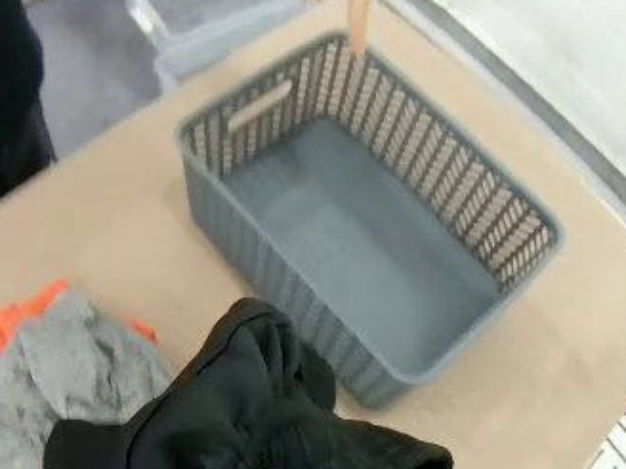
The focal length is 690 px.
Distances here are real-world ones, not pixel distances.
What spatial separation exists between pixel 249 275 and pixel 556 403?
33.6cm

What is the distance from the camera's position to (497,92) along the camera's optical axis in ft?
6.59

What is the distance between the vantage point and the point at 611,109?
5.934 feet

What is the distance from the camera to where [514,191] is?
24.49 inches

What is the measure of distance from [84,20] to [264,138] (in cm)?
150.6

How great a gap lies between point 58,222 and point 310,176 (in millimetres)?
266

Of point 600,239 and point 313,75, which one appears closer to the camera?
point 313,75

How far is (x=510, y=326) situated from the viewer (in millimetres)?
692

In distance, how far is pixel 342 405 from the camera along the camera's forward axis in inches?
24.68

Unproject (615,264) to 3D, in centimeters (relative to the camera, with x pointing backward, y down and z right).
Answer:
(-75.4, 2.8, 35.3)

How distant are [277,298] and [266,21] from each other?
4.757 feet

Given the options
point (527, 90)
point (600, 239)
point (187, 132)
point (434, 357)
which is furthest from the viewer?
point (527, 90)

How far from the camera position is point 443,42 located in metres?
2.09

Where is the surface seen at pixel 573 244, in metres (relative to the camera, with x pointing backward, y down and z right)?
(-0.754, 0.007, 0.298)

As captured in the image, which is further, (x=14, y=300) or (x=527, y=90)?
(x=527, y=90)

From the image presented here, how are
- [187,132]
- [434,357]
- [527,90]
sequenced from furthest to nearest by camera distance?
[527,90], [434,357], [187,132]

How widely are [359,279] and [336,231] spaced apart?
56 mm

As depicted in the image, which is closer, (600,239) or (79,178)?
(79,178)

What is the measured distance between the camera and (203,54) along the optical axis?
180.9 cm

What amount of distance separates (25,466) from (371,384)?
0.29 meters

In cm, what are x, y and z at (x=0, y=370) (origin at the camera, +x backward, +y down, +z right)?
(-49.9, 10.6, -24.5)

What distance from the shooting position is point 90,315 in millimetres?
553

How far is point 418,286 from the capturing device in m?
0.69
